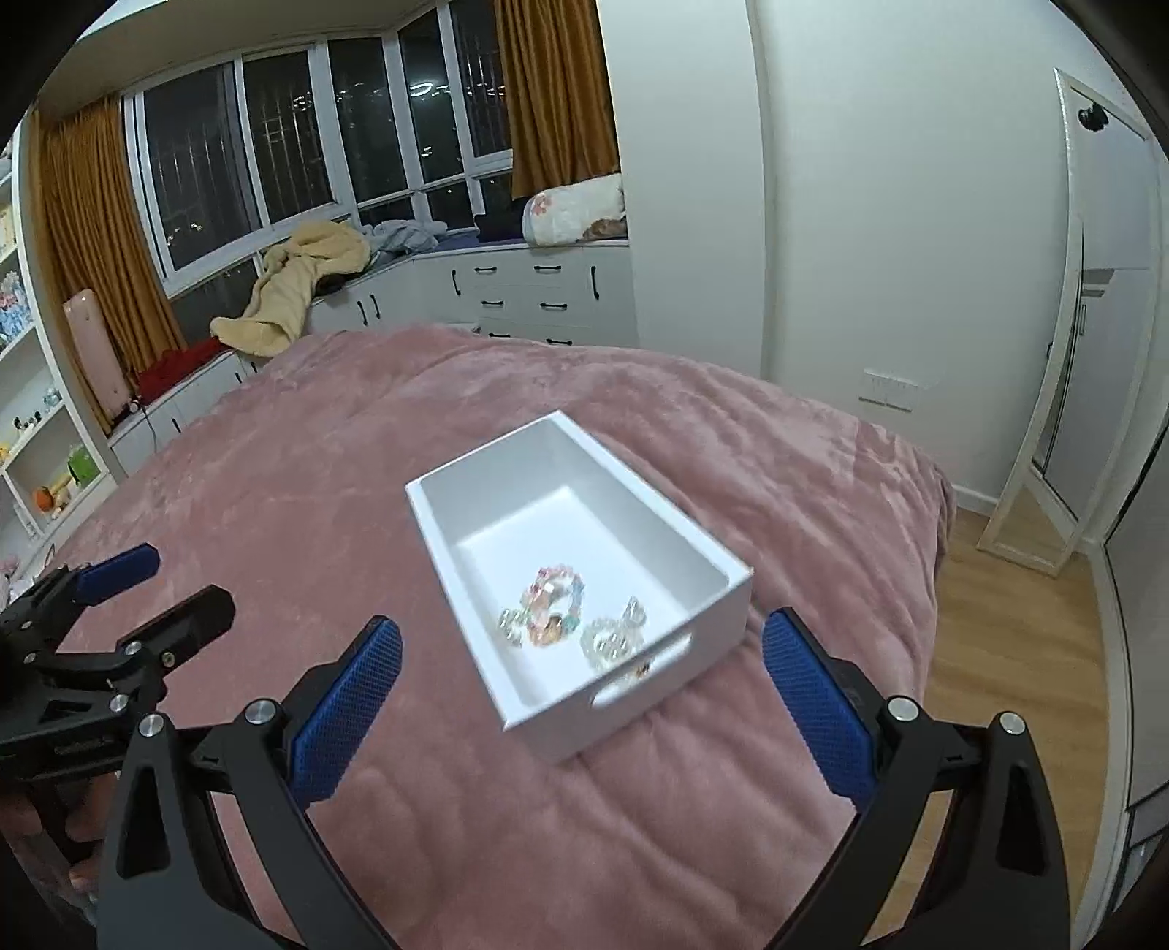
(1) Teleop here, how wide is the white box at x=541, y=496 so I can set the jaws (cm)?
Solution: 18.2
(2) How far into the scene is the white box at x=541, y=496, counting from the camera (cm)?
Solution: 52.7
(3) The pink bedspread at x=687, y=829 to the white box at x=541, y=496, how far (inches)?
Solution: 15.3
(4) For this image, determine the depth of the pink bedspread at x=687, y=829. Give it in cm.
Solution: 22.3
